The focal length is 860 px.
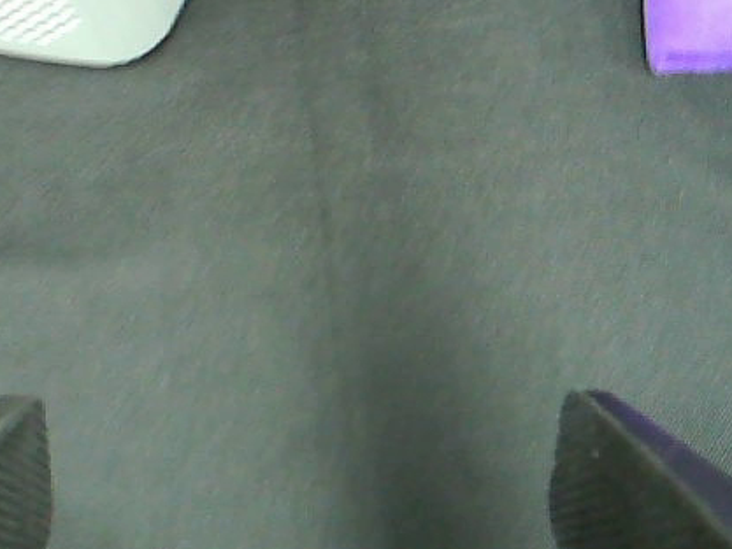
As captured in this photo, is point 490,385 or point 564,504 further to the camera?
point 490,385

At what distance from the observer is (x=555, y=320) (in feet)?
1.513

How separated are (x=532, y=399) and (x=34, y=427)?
0.365 metres

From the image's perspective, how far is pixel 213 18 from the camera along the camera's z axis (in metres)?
0.500

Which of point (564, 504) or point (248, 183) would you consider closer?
point (564, 504)

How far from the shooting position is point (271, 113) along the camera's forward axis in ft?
1.596

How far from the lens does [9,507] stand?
10.3 cm

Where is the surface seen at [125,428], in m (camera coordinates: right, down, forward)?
(-0.124, 0.079, 0.443)

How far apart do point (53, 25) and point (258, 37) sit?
0.386ft

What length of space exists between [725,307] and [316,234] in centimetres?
21.4

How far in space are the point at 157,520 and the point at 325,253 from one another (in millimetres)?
160

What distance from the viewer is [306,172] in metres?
0.478

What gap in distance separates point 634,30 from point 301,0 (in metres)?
0.191

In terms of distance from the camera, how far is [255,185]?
0.476m

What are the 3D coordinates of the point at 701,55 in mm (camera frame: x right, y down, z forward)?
(183, -121, 489)

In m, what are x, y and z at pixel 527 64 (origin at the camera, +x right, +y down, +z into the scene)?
(0.091, -0.120, 0.496)

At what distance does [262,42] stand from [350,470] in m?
0.246

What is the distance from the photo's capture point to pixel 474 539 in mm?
434

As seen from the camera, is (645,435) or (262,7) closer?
(645,435)

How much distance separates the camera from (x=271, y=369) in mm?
452

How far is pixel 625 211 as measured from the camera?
1.560ft
